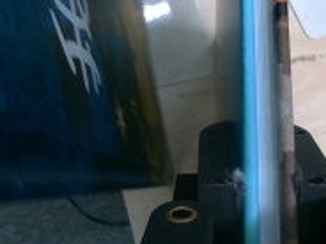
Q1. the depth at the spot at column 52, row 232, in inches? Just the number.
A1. 36.7

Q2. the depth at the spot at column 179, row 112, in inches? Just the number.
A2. 13.2

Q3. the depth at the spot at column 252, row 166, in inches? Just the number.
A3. 3.0

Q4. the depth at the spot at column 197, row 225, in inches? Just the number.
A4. 2.7

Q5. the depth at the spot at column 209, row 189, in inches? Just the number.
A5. 3.1

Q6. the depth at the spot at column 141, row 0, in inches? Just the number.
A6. 13.5

